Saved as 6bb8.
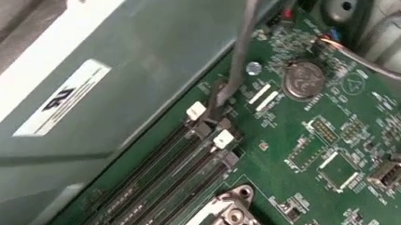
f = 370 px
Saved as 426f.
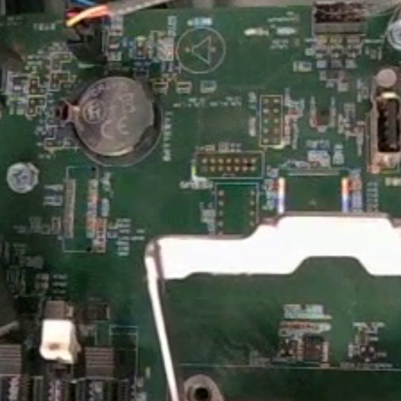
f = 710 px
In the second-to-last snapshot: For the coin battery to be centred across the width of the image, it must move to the left.
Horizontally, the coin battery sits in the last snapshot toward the left.
